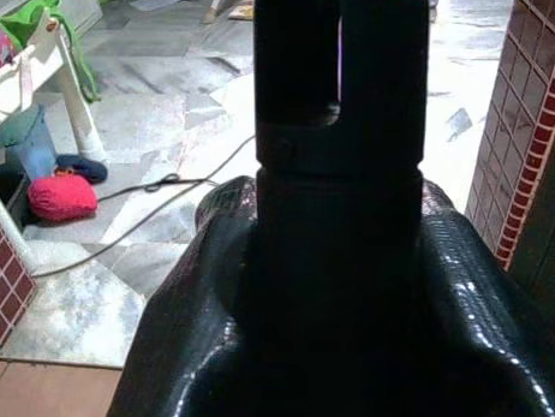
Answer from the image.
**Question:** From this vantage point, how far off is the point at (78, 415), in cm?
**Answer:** Roughly 89.6 cm from the viewpoint.

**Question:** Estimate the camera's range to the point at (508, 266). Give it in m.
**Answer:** Roughly 0.692 m.

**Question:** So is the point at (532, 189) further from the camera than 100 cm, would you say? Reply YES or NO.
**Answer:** NO

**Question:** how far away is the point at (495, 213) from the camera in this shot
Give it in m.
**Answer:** Approximately 0.685 m.

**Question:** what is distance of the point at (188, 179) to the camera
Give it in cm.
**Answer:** The depth is 136.0 cm.

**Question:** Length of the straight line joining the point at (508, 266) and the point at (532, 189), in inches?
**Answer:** They're about 5.6 in apart.

